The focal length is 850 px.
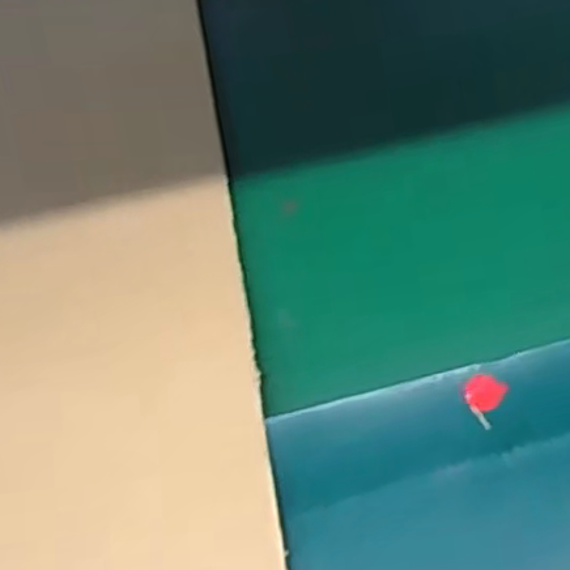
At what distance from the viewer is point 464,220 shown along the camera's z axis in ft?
1.55

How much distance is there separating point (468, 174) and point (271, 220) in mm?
125

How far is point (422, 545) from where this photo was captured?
34.5 centimetres

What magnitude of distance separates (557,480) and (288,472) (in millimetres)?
113

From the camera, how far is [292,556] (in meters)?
0.35

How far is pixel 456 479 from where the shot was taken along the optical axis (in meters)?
0.35

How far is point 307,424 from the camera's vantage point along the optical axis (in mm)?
370

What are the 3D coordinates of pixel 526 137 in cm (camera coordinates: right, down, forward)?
(14.2, -8.7, 48.1)

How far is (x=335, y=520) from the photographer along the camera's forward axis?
1.156 feet

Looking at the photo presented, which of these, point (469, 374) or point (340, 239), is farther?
point (340, 239)

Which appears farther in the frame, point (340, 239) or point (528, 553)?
point (340, 239)

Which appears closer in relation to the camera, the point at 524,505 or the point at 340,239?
the point at 524,505

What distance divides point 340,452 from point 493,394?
0.07 metres

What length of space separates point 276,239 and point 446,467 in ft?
0.47

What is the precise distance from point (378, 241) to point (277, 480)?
0.477ft

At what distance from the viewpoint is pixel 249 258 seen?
42.2cm

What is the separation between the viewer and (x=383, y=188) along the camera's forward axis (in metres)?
0.46

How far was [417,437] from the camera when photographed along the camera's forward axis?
0.36 metres

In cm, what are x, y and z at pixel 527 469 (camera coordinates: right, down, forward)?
(10.2, 7.8, 34.8)

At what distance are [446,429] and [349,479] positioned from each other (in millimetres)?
46

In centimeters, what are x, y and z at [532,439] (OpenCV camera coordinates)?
(10.6, 6.7, 35.3)
